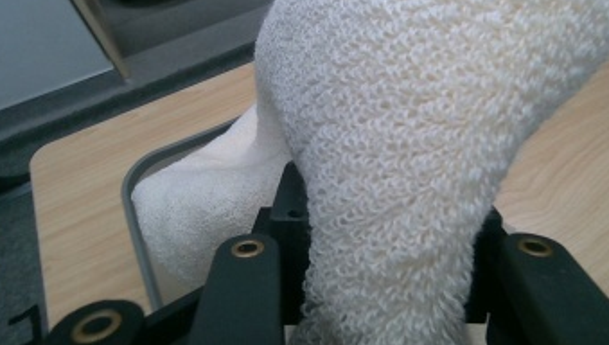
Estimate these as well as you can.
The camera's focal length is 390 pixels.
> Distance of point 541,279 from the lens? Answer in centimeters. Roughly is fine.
6 cm.
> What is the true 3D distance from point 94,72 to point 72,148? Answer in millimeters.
1130 mm.
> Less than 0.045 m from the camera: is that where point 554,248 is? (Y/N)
N.
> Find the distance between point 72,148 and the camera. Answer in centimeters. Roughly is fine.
49 cm.
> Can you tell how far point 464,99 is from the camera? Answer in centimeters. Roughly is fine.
6 cm.
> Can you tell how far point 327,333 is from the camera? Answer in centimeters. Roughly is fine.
7 cm.
